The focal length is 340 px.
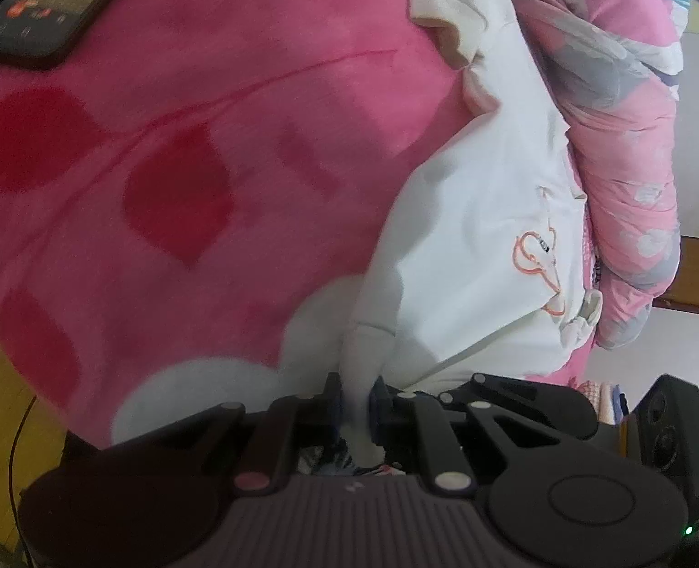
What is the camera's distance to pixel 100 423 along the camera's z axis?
0.314ft

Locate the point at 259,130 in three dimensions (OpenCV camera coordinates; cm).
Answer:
(-3.9, -6.7, 13.4)

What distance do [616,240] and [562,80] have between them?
42.7 centimetres

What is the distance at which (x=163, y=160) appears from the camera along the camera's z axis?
0.354 feet

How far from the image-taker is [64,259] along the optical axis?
86 millimetres

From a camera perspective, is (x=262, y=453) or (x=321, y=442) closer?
(x=262, y=453)

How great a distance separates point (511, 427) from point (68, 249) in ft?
0.49

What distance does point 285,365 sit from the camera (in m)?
0.15

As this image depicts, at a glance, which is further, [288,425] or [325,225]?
[325,225]

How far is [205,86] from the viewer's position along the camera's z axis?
0.11 m

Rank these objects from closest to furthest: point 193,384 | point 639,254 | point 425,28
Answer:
point 193,384 → point 425,28 → point 639,254

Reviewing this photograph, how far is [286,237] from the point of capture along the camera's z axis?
14.8 centimetres

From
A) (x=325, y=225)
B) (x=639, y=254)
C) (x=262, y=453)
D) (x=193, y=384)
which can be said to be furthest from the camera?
(x=639, y=254)

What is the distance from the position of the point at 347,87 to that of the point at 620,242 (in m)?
0.79

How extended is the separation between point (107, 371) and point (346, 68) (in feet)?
0.61

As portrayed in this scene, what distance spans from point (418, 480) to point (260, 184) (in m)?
0.12

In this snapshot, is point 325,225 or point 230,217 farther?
point 325,225

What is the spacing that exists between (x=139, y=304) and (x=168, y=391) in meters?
0.04

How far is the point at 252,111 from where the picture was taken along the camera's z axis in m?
0.13

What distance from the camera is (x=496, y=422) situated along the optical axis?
0.08 meters

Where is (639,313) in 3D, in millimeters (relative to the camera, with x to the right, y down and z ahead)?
(919, 79, 781)

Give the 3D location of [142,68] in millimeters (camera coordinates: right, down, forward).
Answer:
(-81, -85, 94)

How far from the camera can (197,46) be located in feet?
0.35
